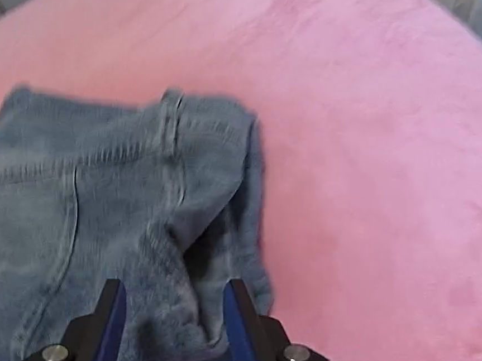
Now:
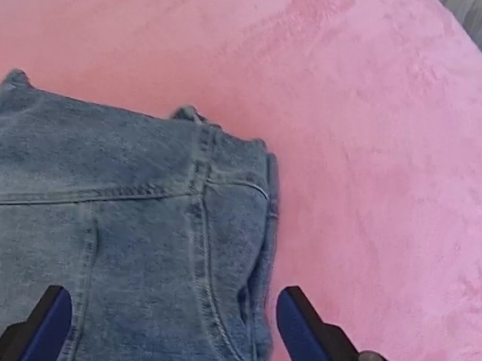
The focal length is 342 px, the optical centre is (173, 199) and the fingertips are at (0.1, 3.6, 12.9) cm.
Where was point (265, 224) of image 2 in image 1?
[244, 169]
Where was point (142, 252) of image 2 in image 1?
[122, 210]
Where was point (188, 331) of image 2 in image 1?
[161, 273]
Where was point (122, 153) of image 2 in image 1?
[104, 128]
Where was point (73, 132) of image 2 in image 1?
[62, 119]
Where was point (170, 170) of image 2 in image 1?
[143, 130]
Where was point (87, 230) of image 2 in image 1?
[70, 196]
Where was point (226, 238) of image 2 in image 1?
[200, 182]
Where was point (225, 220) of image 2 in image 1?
[199, 167]
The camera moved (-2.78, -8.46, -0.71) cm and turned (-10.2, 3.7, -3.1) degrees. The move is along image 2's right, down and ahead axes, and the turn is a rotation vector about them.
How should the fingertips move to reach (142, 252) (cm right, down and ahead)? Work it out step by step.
In image 1: (122, 210)
Lens distortion: small
With the camera's turn undone = (122, 210) rotated by (10.2, -3.7, 3.1) degrees = (100, 145)
Parallax in y = 145 - 252 = -107 px
Pixels from centre = 145 - 199 = -54 px
Depth = (focal length * move down - pixels from centre * move ahead) / parallax = (342 * (-8.46) - (-54) * (-0.71)) / (-107) = (-2893.32 - 38.34) / (-107) = -2931.66 / (-107) = 27.4 cm
Right of the camera: about -2.5 cm
Down from the camera: about 4.4 cm
From the fingertips = (right, down, depth) - fingertips = (-2.5, 4.4, 27.4) - (0.1, 3.6, 12.9) = (-2.6, 0.8, 14.5) cm
Would closing now pinch that exact spot? no
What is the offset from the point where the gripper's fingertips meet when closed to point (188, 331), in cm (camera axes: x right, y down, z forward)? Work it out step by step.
In image 1: (161, 273)
Lens distortion: small
With the camera's turn undone = (161, 273) rotated by (10.2, -3.7, 3.1) degrees = (137, 210)
Parallax in y = 210 - 331 = -121 px
Pixels from centre = 210 - 199 = 11 px
Depth = (focal length * move down - pixels from centre * move ahead) / parallax = (342 * (-8.46) - 11 * (-0.71)) / (-121) = (-2893.32 - (-7.81)) / (-121) = -2885.51 / (-121) = 23.8 cm
Right of the camera: about 1.1 cm
Down from the camera: about 9.8 cm
From the fingertips = (right, down, depth) - fingertips = (1.1, 9.8, 23.8) - (0.1, 3.6, 12.9) = (1.0, 6.2, 10.9) cm
Would closing now pinch that exact spot? no
